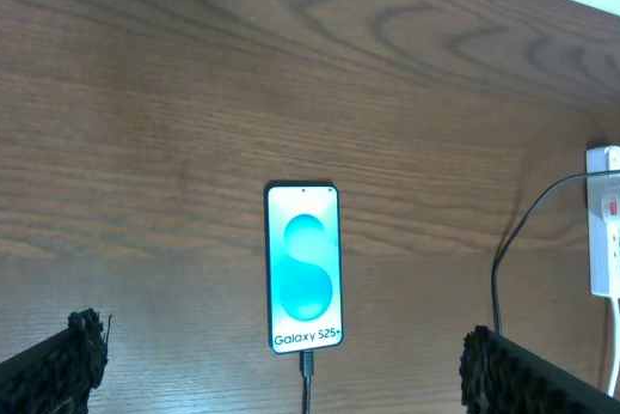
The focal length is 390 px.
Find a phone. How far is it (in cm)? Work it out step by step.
Location: (301, 214)
Opposite edges: (301, 181), (306, 348)
Size in the image = √((306 − 301)² + (348 − 181)²) = 167 px
Actual size ≈ 16.0 cm
Depth = focal length × actual size ÷ size in the image = 390 × 16.0 ÷ 167 = 37.4 cm
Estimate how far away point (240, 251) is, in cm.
35.8
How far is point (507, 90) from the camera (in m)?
0.490
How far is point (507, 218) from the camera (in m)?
0.482
